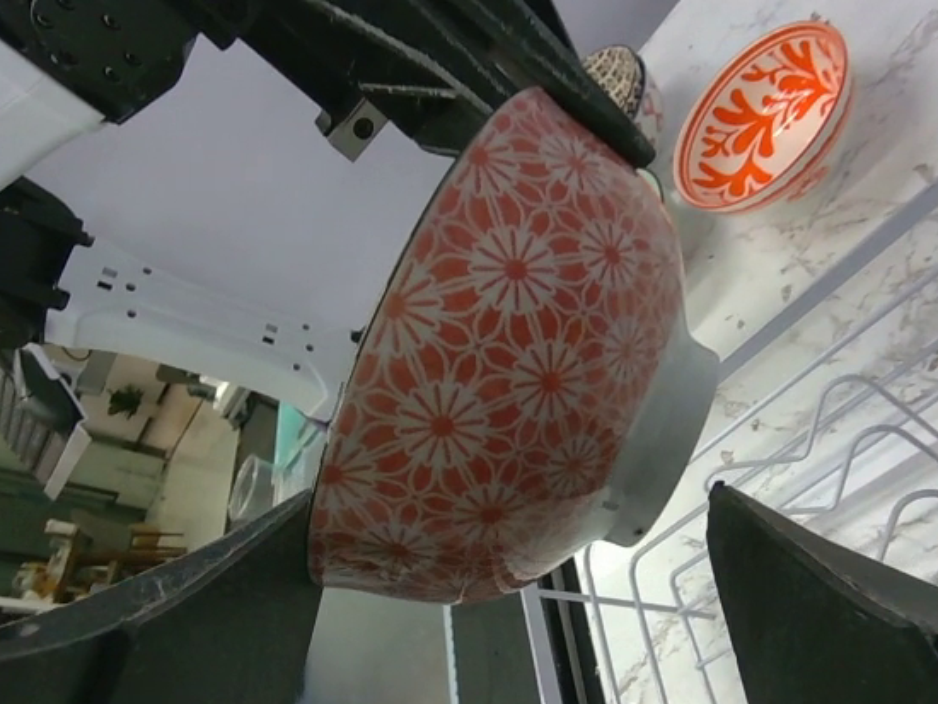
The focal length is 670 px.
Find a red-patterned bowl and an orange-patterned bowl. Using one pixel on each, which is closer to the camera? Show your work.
Red-patterned bowl: pixel (509, 396), depth ≈ 9.8 cm
Orange-patterned bowl: pixel (759, 137), depth ≈ 42.5 cm
Compare the depths: 9.8 < 42.5
Answer: red-patterned bowl
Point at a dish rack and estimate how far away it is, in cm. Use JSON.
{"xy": [914, 442], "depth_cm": 30.6}
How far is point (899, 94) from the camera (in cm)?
37.6
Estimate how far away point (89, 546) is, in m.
4.73
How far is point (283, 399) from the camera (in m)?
0.50
